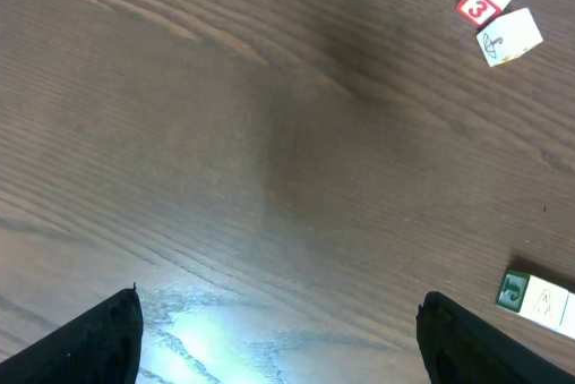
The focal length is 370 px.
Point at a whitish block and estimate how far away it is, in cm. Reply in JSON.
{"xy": [508, 37], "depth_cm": 28.5}
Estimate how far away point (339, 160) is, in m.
0.300
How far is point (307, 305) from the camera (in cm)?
28.5
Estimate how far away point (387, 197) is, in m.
0.297
